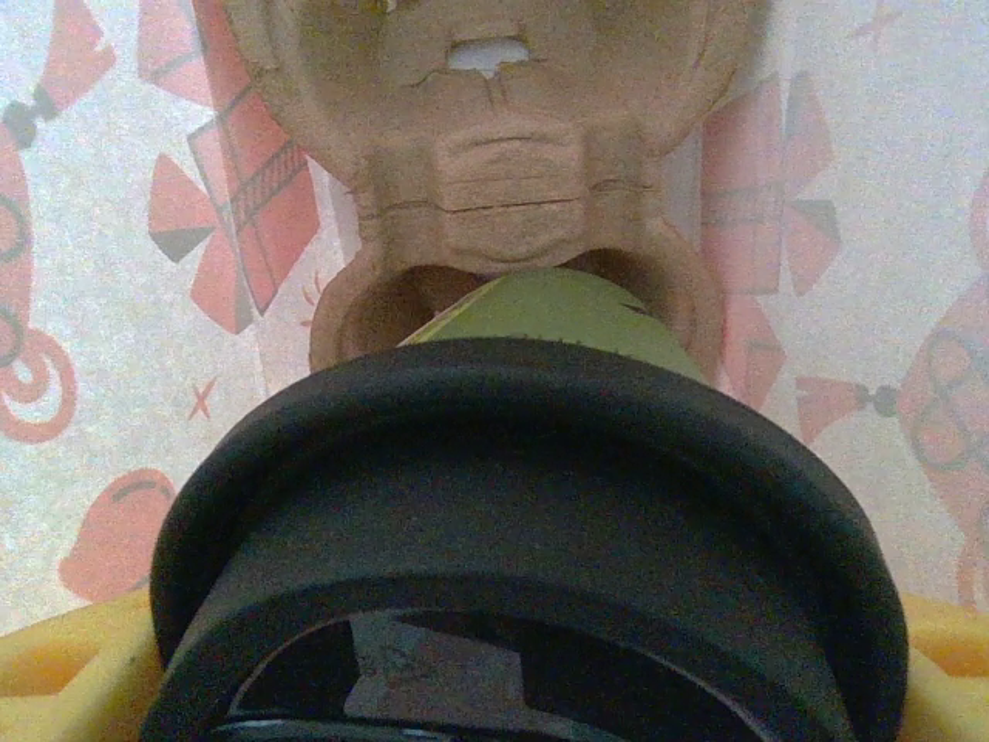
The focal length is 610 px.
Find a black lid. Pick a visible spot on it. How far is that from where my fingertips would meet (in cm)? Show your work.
Where the fingertips would meet: at (506, 600), depth ~ 9.3 cm
Black lid: at (526, 496), depth ~ 5.7 cm
Forward = object depth - fingertip depth = 5.7 - 9.3 = -3.6 cm
Right of the fingertips ~ 0.1 cm
Down from the fingertips ~ -2.4 cm
Straight-line distance = sqrt(forward**2 + right**2 + down**2) = sqrt((-3.6)**2 + 0.1**2 + (-2.4)**2) = 4.3 cm
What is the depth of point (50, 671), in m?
0.069
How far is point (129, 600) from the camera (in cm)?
8.0
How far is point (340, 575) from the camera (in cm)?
5.3
